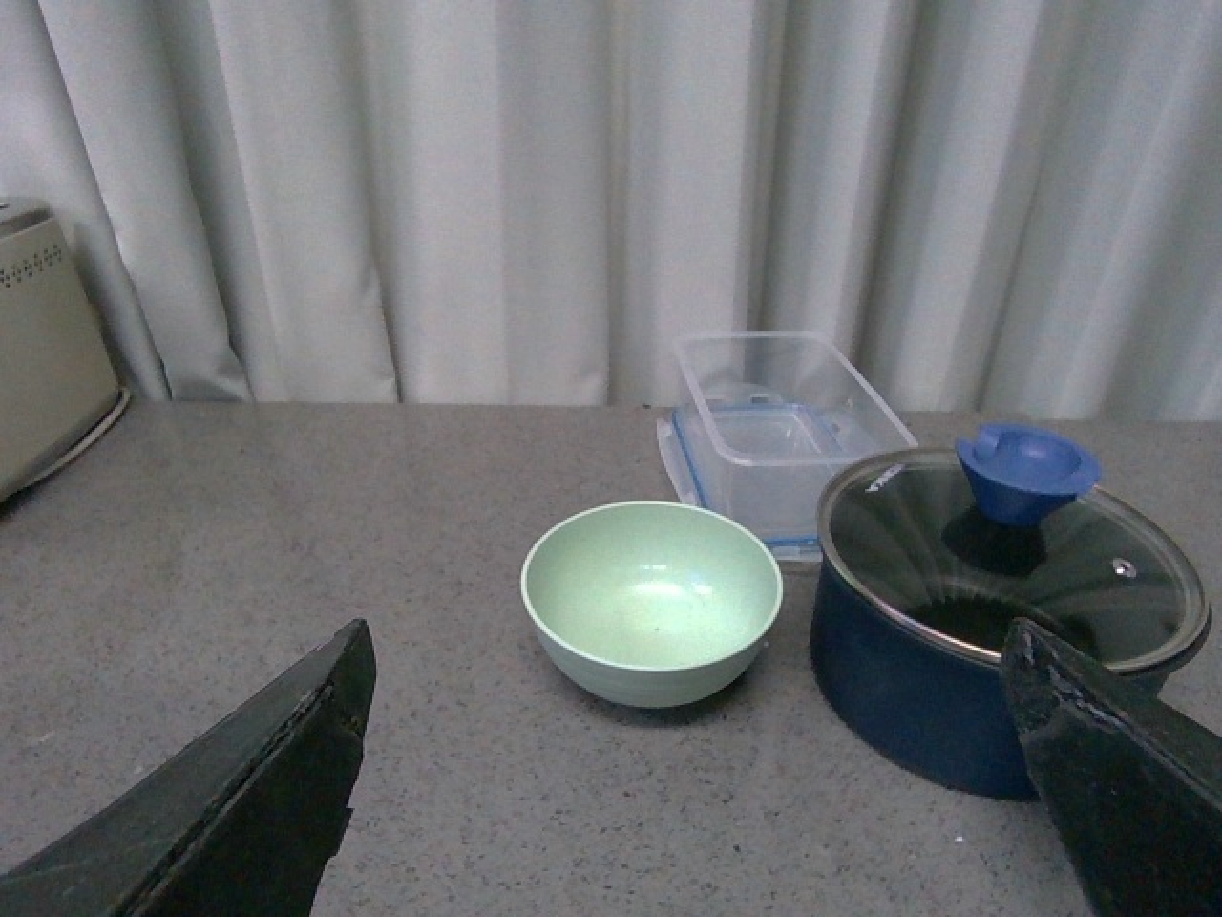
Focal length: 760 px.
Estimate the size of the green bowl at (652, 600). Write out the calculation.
Real span ≈ 13.0 cm
Edge pixels: (526, 603), (779, 603)
Span in pixels = 779 − 526 = 253 px
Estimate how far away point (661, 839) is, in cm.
33.5
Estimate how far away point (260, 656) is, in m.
0.435
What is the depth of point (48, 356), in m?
0.597
